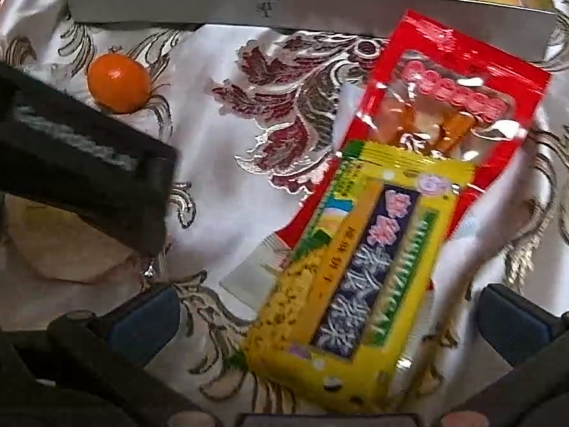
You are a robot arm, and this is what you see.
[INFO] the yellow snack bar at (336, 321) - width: 2.0 inches
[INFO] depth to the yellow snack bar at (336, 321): 6.0 inches
